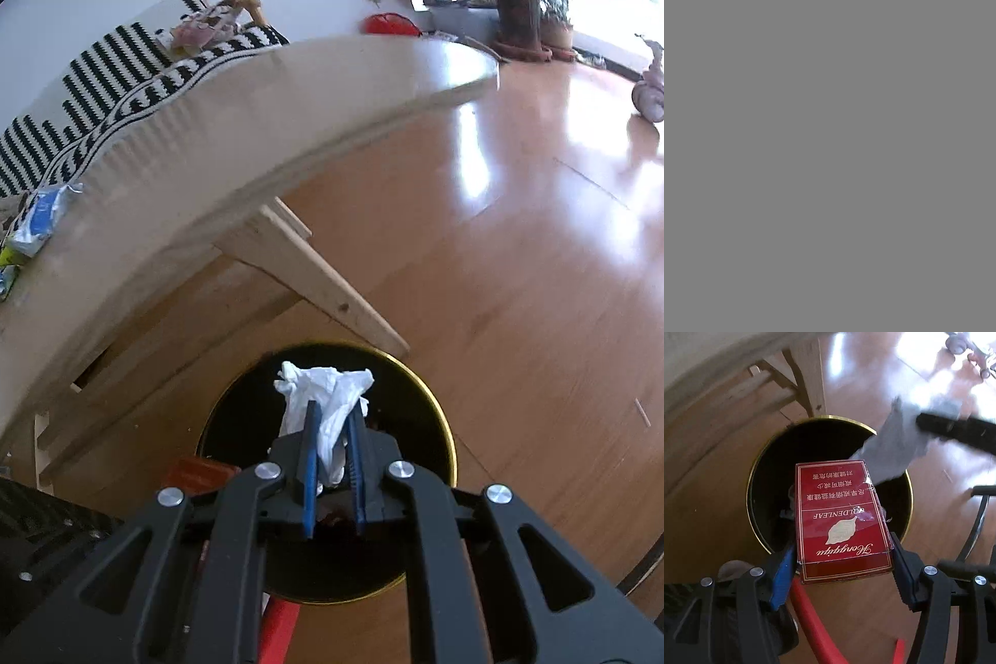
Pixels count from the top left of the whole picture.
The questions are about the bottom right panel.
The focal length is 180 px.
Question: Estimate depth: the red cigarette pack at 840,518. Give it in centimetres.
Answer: 11.4 cm.

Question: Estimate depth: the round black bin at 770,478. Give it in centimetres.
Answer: 28.9 cm.

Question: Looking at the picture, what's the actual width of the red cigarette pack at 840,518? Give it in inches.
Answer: 2.3 in.

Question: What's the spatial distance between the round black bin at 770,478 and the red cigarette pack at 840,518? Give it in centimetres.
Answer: 21.6 cm.

